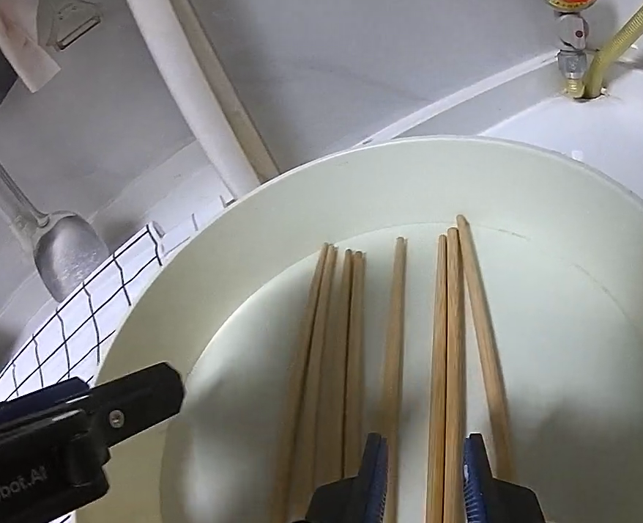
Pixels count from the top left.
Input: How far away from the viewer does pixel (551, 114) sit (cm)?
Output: 36.0 cm
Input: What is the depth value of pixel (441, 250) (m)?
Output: 0.248 m
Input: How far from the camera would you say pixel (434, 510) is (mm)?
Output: 155 mm
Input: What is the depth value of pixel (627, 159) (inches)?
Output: 11.2 in
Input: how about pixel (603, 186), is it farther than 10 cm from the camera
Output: yes
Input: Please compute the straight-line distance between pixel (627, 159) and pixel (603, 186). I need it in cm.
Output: 16.8 cm
